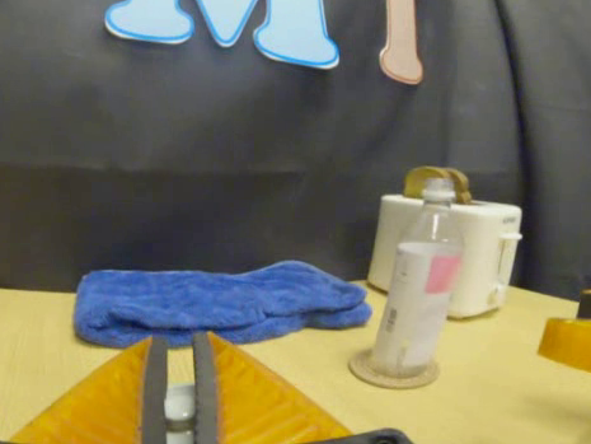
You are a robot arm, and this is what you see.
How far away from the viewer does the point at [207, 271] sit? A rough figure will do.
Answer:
Roughly 57 cm.
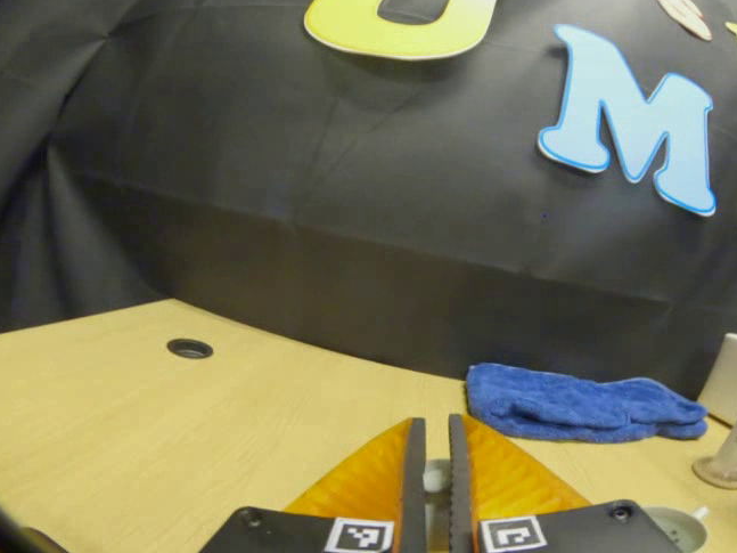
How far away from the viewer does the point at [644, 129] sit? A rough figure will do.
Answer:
Roughly 43 cm.
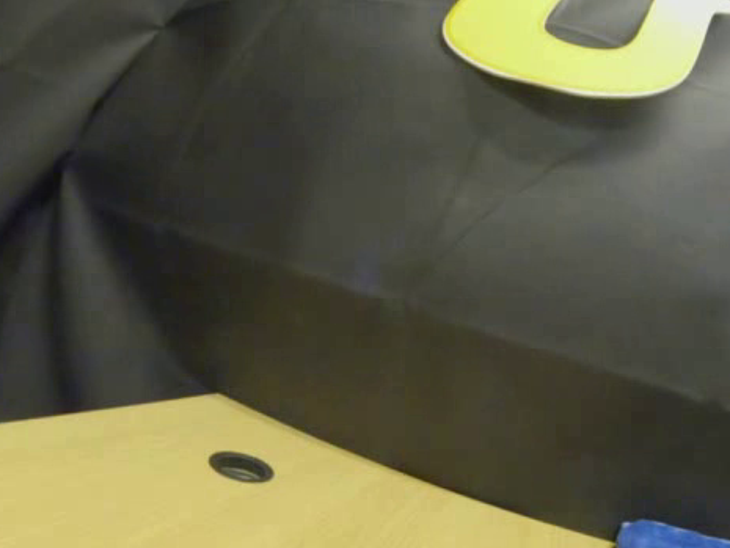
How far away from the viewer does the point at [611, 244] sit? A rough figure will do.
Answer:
Roughly 46 cm.
